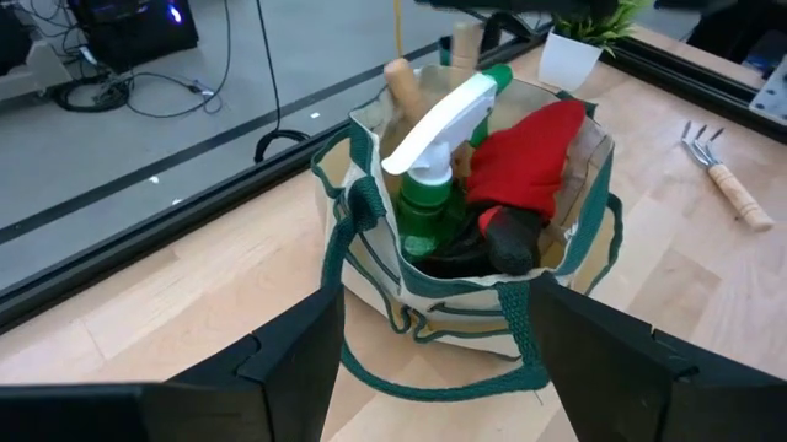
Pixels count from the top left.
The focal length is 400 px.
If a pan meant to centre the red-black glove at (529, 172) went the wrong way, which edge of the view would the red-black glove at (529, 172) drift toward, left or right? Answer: right
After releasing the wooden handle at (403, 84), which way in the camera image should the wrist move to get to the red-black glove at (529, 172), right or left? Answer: right
